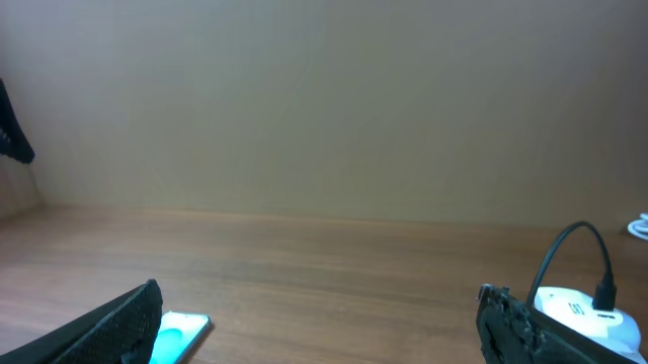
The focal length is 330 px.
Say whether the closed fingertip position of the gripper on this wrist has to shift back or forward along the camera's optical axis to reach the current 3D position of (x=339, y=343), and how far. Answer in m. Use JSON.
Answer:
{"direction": "forward", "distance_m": 0.272}

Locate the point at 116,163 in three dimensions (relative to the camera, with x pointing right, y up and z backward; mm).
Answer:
(-499, 44, -799)

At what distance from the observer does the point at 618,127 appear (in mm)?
505

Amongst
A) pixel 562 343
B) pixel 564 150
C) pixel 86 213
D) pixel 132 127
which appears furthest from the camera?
pixel 86 213

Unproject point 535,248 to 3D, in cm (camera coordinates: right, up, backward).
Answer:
(34.4, -10.8, -52.3)

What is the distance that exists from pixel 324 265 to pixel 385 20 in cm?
41.2

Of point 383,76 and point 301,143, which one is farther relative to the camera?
point 301,143

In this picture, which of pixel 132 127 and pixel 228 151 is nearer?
pixel 228 151

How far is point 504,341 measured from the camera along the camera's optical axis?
0.082 m

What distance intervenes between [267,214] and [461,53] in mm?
487

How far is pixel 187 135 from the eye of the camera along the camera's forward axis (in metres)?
0.718

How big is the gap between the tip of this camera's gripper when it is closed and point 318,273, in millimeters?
419

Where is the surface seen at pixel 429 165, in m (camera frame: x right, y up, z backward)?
(0.199, 0.029, -0.600)

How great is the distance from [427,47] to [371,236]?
1.110ft

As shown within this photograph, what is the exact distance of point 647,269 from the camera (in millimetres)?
455

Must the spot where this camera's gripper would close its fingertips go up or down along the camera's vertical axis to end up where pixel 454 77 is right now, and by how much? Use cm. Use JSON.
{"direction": "up", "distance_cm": 20.7}

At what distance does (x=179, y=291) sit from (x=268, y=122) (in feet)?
1.137

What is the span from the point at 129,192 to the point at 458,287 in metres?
0.774

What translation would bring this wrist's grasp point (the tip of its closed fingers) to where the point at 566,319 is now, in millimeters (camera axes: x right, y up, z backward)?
(231, -95, -210)

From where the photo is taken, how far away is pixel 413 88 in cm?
56.3

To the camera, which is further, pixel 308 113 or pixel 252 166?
pixel 252 166

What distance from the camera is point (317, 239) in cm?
60.3

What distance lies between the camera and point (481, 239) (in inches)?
22.13

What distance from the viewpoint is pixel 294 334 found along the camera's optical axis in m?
0.385

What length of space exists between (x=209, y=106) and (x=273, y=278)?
0.389 m

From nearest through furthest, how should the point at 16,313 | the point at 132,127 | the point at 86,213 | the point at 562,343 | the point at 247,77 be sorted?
the point at 562,343
the point at 16,313
the point at 247,77
the point at 132,127
the point at 86,213

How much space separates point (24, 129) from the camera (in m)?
0.847
